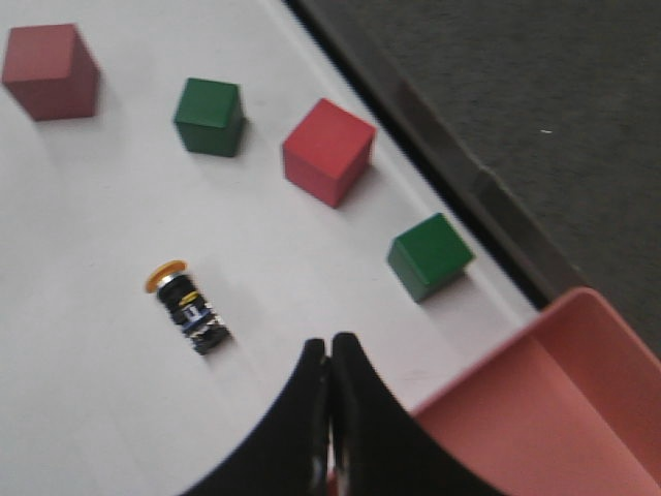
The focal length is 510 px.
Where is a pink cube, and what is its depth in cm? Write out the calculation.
Location: (326, 149)
Edges: (304, 188), (351, 114)
Size in pixels = √((351 - 304)² + (188 - 114)²) = 88 px
Real size ≈ 7.9 cm
Depth = focal length · real size / size in pixels = 510 · 7.9 / 88 = 45.8 cm
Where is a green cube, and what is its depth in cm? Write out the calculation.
Location: (428, 255)
Edges: (398, 276), (457, 234)
Size in pixels = √((457 - 398)² + (276 - 234)²) = 72 px
Real size ≈ 6.1 cm
Depth = focal length · real size / size in pixels = 510 · 6.1 / 72 = 43.2 cm
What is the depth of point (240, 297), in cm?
44.2
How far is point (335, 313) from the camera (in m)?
0.438
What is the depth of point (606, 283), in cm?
35.2
